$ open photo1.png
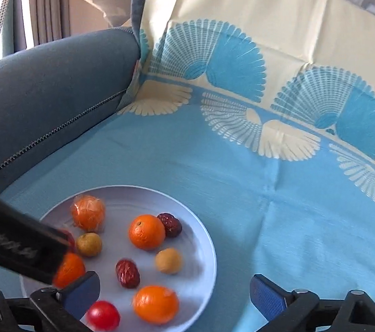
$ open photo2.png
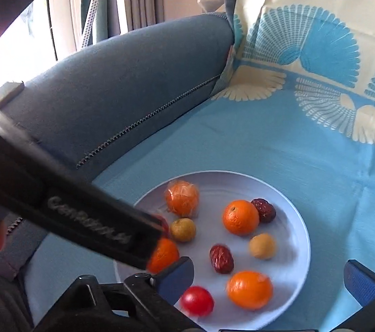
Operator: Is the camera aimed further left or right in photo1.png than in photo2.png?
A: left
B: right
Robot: B
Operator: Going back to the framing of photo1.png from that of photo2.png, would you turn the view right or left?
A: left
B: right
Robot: B
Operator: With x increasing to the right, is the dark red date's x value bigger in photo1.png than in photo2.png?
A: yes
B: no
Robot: B
